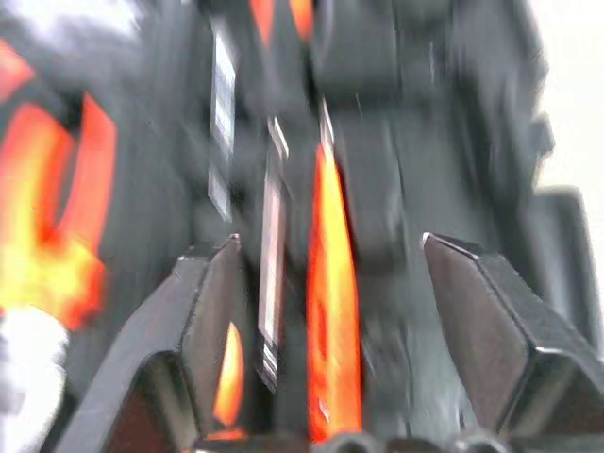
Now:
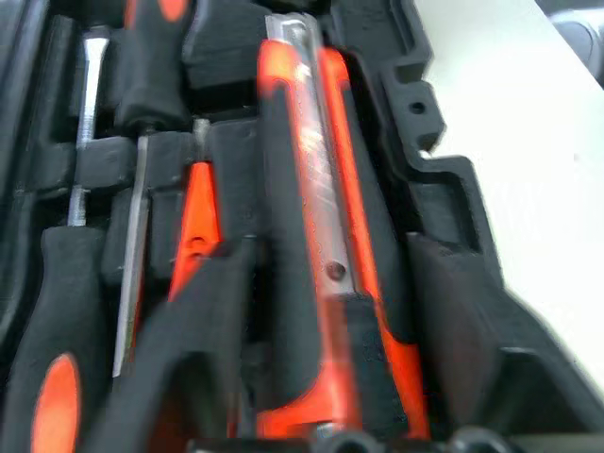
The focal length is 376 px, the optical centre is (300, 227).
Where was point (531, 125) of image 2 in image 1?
out of view
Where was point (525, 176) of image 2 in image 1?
out of view
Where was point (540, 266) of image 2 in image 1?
out of view
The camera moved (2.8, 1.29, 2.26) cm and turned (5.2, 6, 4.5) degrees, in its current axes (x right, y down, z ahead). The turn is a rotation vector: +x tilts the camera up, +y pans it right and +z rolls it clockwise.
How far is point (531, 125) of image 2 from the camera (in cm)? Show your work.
Same point in image 1: out of view, so can't triangulate
Depth ≈ 13.4 cm
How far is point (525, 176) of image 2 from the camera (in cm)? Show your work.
Same point in image 1: out of view, so can't triangulate
Depth ≈ 12.6 cm
